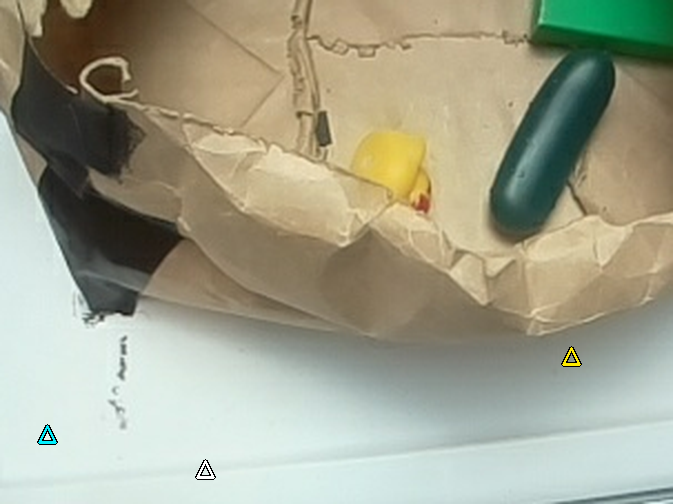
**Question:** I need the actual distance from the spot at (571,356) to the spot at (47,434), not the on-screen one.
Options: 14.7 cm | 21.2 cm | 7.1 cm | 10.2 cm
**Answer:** 21.2 cm

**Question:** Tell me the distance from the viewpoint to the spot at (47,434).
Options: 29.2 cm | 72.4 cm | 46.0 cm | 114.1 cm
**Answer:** 29.2 cm

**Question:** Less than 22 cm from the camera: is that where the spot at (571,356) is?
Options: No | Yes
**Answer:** No

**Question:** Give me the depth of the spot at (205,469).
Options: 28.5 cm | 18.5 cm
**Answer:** 28.5 cm

